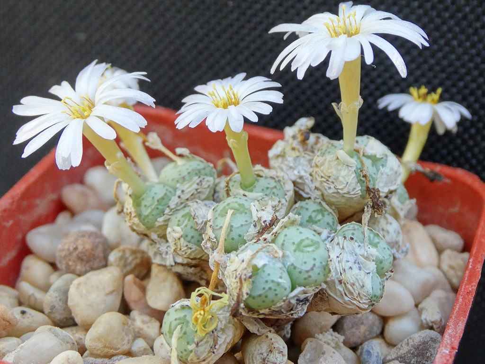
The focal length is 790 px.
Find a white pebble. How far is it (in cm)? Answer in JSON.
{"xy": [95, 295], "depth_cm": 11.4}
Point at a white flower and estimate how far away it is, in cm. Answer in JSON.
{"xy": [80, 113], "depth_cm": 10.5}
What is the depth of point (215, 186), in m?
0.116
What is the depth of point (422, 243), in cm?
12.5
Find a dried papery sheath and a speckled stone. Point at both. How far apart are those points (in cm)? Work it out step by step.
Dried papery sheath: pixel (355, 270), depth ≈ 9.5 cm
Speckled stone: pixel (359, 328), depth ≈ 11.3 cm
Gap across the image ≈ 1.1 cm
Depth gap = 11.3 − 9.5 = 1.8 cm
Distance = √(gap across the image² + depth gap²) = √(1.1² + 1.8²) = 2.1 cm
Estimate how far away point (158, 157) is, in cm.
14.8
